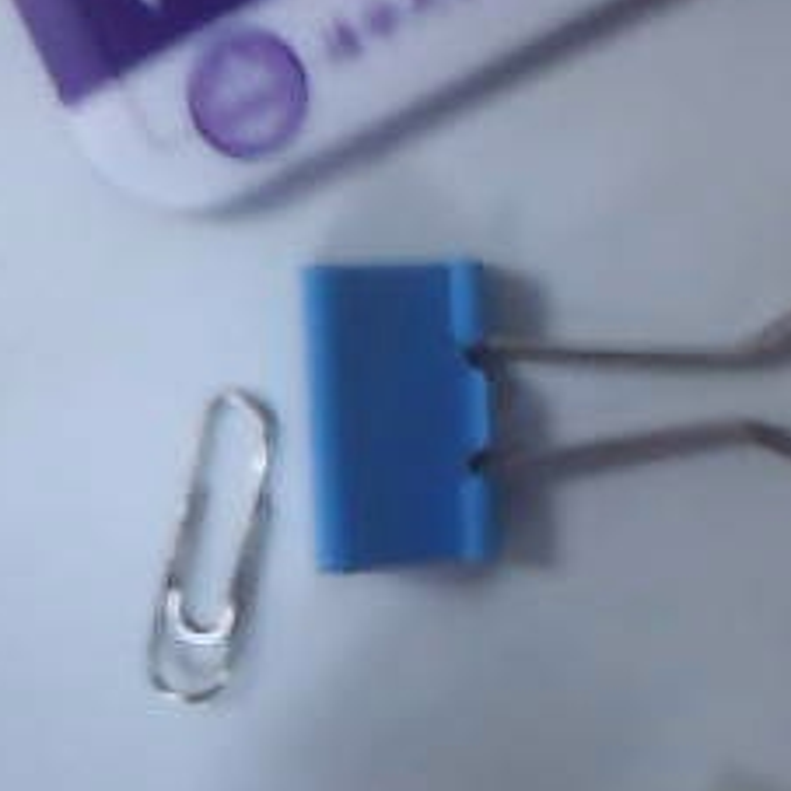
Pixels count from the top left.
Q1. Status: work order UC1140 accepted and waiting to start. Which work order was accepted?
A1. Work order UC1140

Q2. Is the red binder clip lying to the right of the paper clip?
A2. The binder clip is to the right of the paper clip, but it is blue, not red.

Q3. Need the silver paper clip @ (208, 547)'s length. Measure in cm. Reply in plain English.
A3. End to end, the silver paper clip @ (208, 547) spans about 2.9 centimeters.

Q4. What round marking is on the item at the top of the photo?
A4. It has a purple circle printed on a white background.

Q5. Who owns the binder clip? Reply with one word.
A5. Unknown

